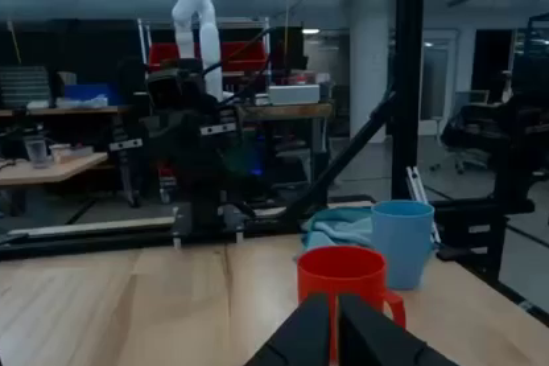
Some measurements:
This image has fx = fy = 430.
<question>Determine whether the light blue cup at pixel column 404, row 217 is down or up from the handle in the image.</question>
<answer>Up.</answer>
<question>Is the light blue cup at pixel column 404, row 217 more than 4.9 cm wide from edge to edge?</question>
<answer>Yes.</answer>
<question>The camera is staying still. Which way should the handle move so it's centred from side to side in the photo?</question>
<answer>Left.</answer>
